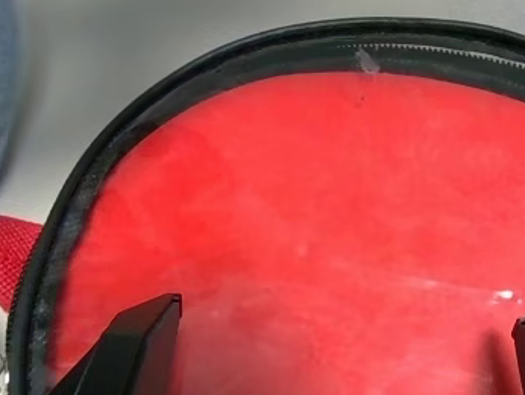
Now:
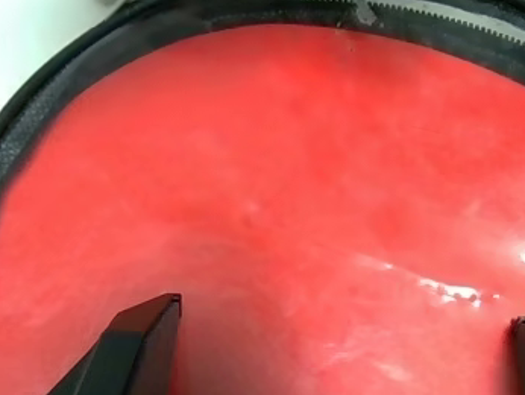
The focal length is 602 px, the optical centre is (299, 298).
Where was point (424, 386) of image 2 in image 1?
[444, 300]
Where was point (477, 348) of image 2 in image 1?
[489, 272]
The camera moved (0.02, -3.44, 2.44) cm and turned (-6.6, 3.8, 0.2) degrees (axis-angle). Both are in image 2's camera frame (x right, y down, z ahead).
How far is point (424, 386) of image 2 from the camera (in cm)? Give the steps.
In image 1: (444, 300)
Lens distortion: small
Without the rotation = (444, 300) rotated by (6.6, -3.8, -0.2) degrees = (403, 230)
Shift in y = 230 − 386 = -156 px
Pixels from centre = 230 − 298 = -68 px
Depth = (focal length × move down − pixels from centre × move ahead) ÷ shift = (602 × (-3.44) − (-68) × 2.44) ÷ (-156) = (-2070.88 − (-165.92)) ÷ (-156) = -1904.96 ÷ (-156) = 12.2 cm
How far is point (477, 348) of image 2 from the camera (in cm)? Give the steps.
In image 1: (489, 272)
Lens distortion: small
Without the rotation = (489, 272) rotated by (6.6, -3.8, -0.2) degrees = (448, 202)
Shift in y = 202 − 348 = -146 px
Pixels from centre = 202 − 298 = -96 px
Depth = (focal length × move down − pixels from centre × move ahead) ÷ shift = (602 × (-3.44) − (-96) × 2.44) ÷ (-146) = (-2070.88 − (-234.24)) ÷ (-146) = -1836.64 ÷ (-146) = 12.6 cm
